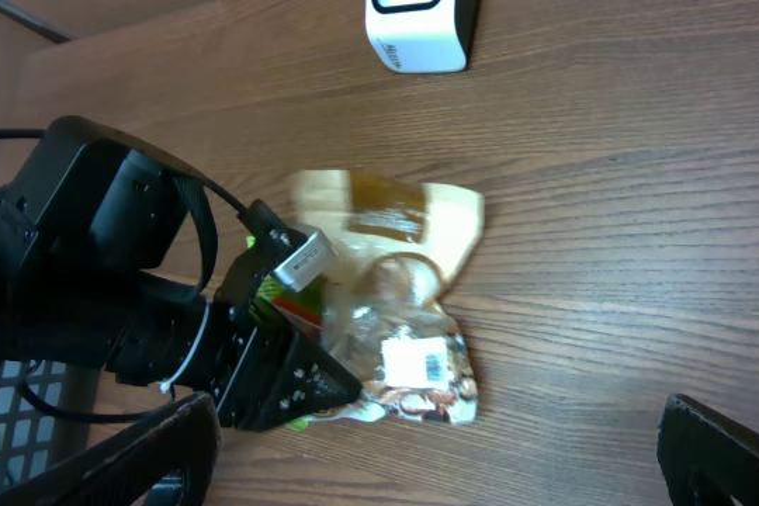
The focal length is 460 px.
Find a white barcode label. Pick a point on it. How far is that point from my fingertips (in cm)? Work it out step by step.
Where the fingertips would meet: at (434, 418), depth ≈ 9.5 cm
White barcode label: at (416, 357), depth ≈ 35.7 cm
Ahead = object depth - fingertip depth = 35.7 - 9.5 = 26.2 cm
Right of the fingertips ≈ -1.5 cm
Down from the fingertips ≈ 4.9 cm
Total distance = sqrt(ahead^2 + right^2 + down^2) = sqrt(26.2^2 + (-1.5)^2 + 4.9^2) = 26.7 cm
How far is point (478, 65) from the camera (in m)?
0.429
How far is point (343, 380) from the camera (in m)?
0.331
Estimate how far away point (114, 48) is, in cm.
70.0
